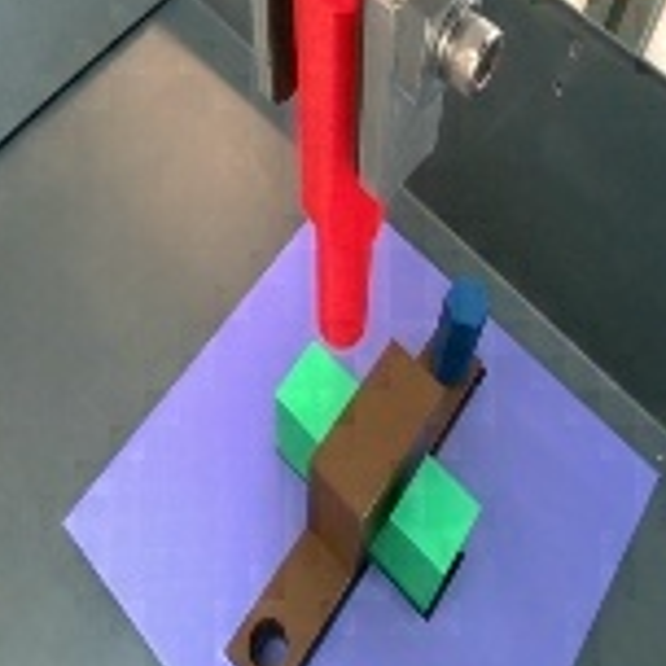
What is the distance between the camera and the brown block at (352,514)? Give it in centimetres.
Roughly 29.4 cm.
What's the camera's distance to the surface at (427,326)? Give it in centimetres.
Estimated at 41.4 cm.
closest to cam between the surface at (186,164) and the surface at (449,444)?
Should be the surface at (449,444).
Which sits closer to the camera, the board at (527,549) or the surface at (19,15), in this frame?
The board at (527,549), by the look of it.
